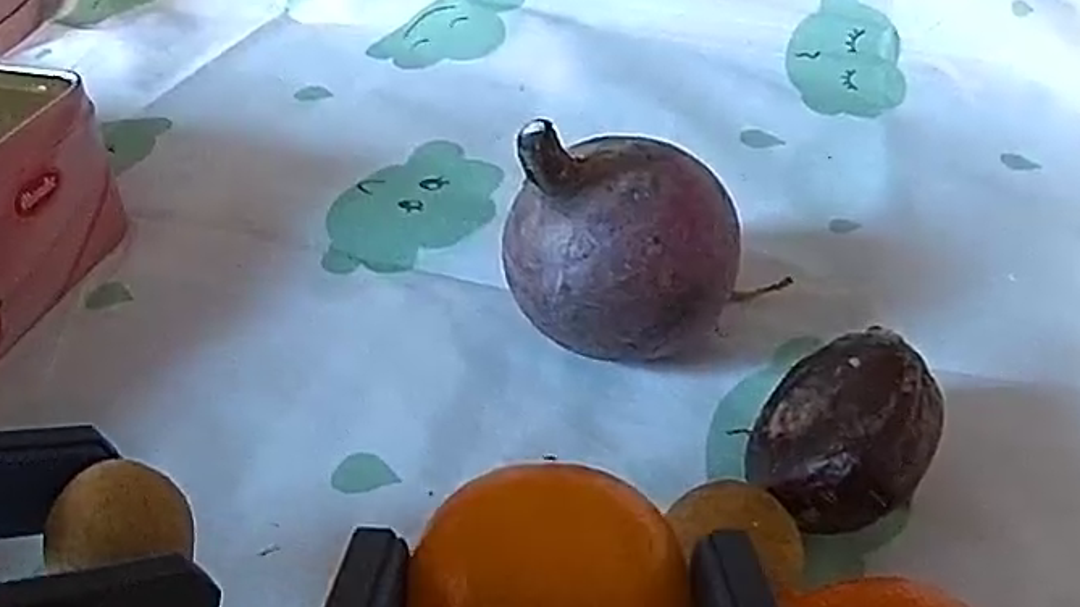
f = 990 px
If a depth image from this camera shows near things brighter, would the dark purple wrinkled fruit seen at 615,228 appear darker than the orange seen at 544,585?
yes
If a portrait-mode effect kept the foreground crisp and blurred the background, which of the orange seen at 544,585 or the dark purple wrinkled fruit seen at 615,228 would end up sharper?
the orange
